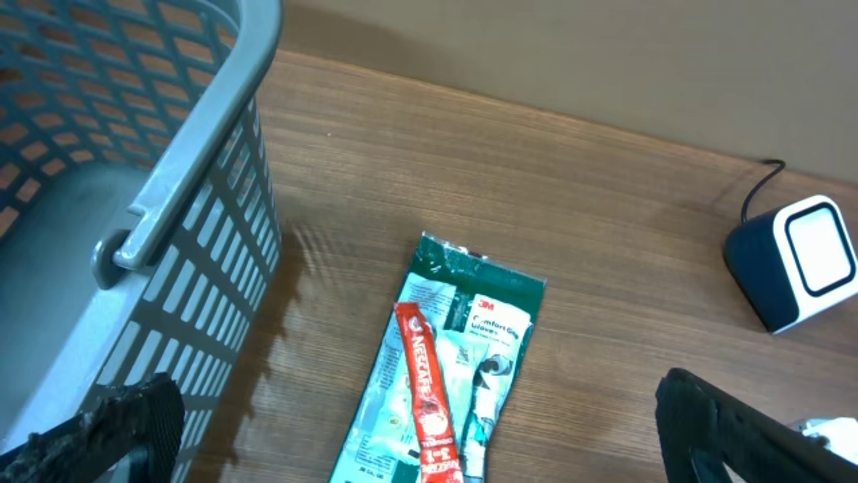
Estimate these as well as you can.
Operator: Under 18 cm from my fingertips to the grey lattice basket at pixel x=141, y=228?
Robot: yes
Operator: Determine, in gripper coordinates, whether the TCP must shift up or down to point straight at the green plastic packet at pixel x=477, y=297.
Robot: down
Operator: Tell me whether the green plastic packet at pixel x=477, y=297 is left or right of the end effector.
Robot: right
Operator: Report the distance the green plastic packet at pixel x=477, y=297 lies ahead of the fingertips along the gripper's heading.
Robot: 29.5 cm
